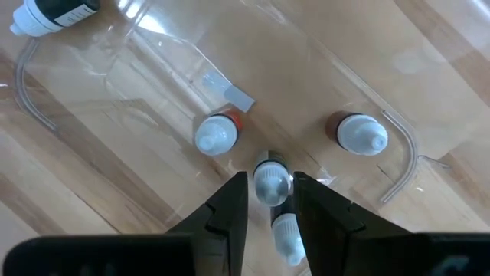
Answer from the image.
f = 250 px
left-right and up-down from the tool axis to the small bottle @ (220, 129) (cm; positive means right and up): [-2.3, 2.2]
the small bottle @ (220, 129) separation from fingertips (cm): 3.2
